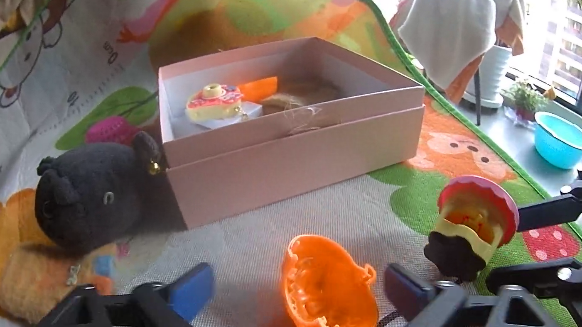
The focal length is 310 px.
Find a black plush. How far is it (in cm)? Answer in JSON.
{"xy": [92, 192], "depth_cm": 15.3}
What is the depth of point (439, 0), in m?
0.878
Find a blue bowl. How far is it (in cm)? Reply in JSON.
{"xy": [561, 141], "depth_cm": 106.0}
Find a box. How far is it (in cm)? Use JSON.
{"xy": [246, 166], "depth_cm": 19.2}
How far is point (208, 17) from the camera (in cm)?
37.4
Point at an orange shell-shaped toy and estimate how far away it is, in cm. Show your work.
Pixel: (330, 301)
Edges: (282, 292), (369, 287)
Size in pixels = sqrt((369 - 282)^2 + (292 - 287)^2) = 87 px
True size ≈ 3.9 cm
Distance = focal length * true size / size in pixels = 310 * 3.9 / 87 = 13.9 cm
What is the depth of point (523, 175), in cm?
23.4
